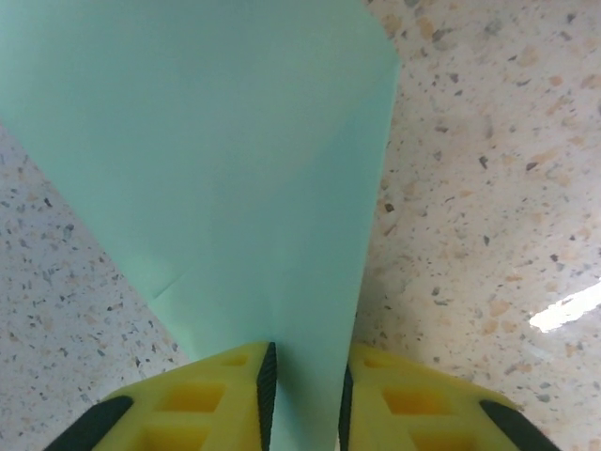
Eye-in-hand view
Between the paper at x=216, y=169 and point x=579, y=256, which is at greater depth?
As for the paper at x=216, y=169 and point x=579, y=256, the farther away is the paper at x=216, y=169.
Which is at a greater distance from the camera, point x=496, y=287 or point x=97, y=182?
Of point x=496, y=287 and point x=97, y=182, the one with the larger depth is point x=97, y=182.
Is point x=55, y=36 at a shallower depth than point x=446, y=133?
no
